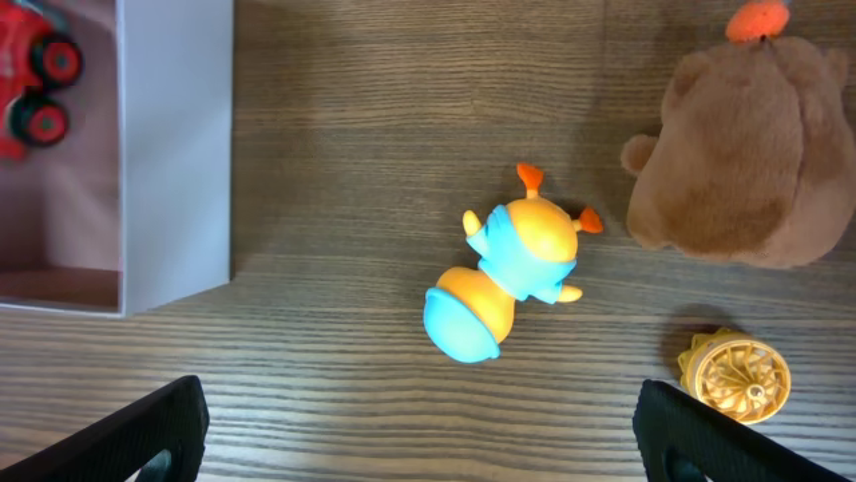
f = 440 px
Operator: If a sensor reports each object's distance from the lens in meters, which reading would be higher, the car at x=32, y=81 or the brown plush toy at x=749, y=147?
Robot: the car
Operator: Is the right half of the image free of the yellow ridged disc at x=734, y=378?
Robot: no
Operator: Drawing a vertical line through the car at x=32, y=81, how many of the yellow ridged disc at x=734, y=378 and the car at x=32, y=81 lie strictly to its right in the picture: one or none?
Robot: one
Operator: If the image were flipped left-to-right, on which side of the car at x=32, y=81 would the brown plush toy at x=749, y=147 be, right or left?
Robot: left
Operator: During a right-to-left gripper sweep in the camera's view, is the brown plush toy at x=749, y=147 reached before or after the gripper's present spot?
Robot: before
